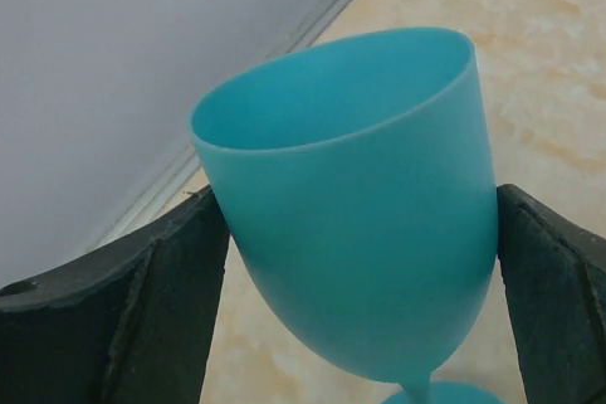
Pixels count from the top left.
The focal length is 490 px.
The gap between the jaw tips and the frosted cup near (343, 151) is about 2.4 inches.
